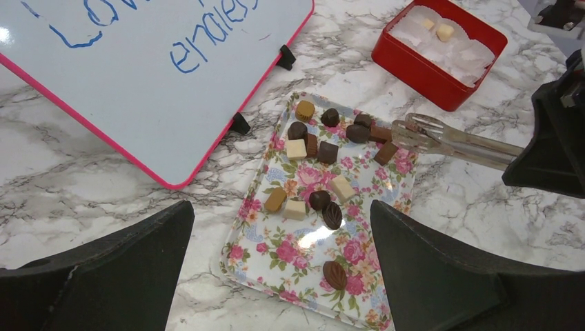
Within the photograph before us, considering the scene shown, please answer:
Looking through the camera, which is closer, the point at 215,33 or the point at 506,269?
the point at 506,269

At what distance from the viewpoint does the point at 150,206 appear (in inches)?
14.63

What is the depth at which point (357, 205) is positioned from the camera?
0.41 m

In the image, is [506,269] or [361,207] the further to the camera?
[361,207]

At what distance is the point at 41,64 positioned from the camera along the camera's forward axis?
0.840ft

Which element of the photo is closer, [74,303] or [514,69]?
[74,303]

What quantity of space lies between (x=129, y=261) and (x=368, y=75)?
0.51m

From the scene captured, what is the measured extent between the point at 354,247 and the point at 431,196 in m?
0.15

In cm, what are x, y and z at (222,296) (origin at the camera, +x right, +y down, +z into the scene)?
(-8.4, 14.6, 34.1)

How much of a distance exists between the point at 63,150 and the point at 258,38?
304mm

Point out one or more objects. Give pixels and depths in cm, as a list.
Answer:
- red box (441, 76): 48.2 cm

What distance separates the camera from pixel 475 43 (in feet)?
1.90

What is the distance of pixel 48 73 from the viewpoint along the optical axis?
0.852ft

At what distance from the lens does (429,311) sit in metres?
0.09

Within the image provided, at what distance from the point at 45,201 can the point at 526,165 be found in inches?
20.78

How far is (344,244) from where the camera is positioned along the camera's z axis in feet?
1.27

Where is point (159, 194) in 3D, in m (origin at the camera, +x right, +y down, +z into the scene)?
(-0.173, 0.033, 0.380)

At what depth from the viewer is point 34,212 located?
1.140 feet
